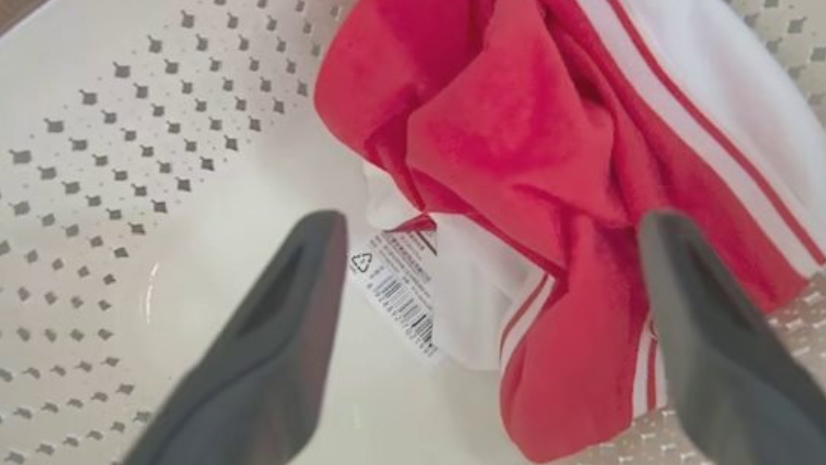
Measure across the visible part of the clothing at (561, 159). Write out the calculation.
Real span ~ 15.0 cm
Edges: (438, 258), (738, 18)
Span in pixels = sqrt((738 - 438)**2 + (258 - 18)**2) = 384 px
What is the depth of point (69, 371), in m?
0.23
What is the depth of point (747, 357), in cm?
7.5
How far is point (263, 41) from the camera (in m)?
0.26
